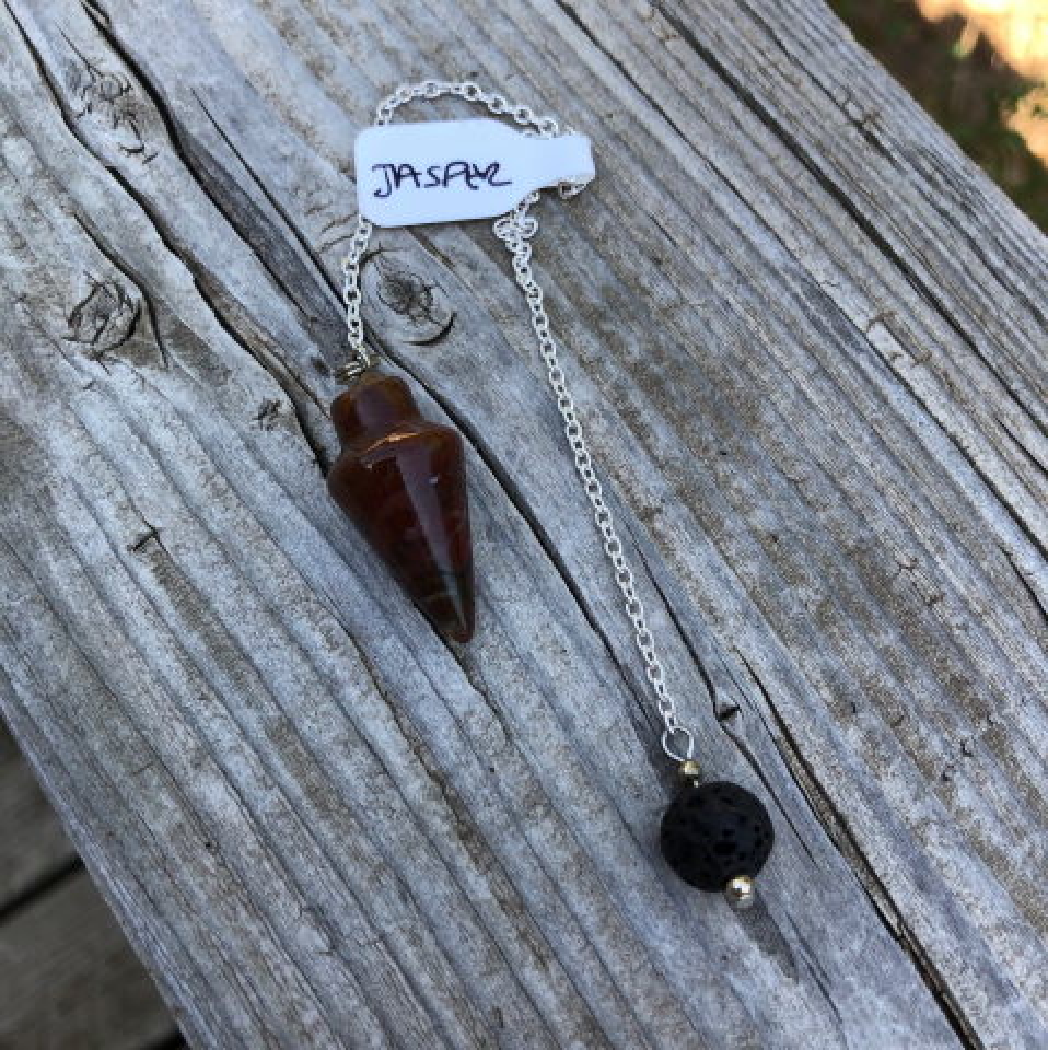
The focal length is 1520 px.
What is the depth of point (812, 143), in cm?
22.8
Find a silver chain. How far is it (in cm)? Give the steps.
Location: (548, 351)
Edges: (410, 88), (685, 757)
Apparent size = sqrt((685 - 410)^2 + (757 - 88)^2) = 723 px
Actual size: about 10.4 cm
Depth = focal length * actual size / apparent size = 1520 * 10.4 / 723 = 21.9 cm
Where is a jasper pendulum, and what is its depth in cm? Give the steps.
Location: (434, 475)
Edges: (381, 101), (742, 908)
Apparent size = sqrt((742 - 381)^2 + (908 - 101)^2) = 884 px
Actual size: about 11.5 cm
Depth = focal length * actual size / apparent size = 1520 * 11.5 / 884 = 19.8 cm
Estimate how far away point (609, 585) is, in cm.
20.5
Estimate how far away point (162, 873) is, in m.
0.19
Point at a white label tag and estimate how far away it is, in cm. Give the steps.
Location: (458, 169)
Edges: (357, 178), (591, 158)
Apparent size = sqrt((591 - 357)^2 + (178 - 158)^2) = 235 px
Actual size: about 3.5 cm
Depth = focal length * actual size / apparent size = 1520 * 3.5 / 235 = 22.6 cm
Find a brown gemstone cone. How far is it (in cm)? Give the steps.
Location: (408, 497)
Edges: (362, 379), (464, 639)
Apparent size = sqrt((464 - 362)^2 + (639 - 379)^2) = 279 px
Actual size: about 3.6 cm
Depth = focal length * actual size / apparent size = 1520 * 3.6 / 279 = 19.6 cm
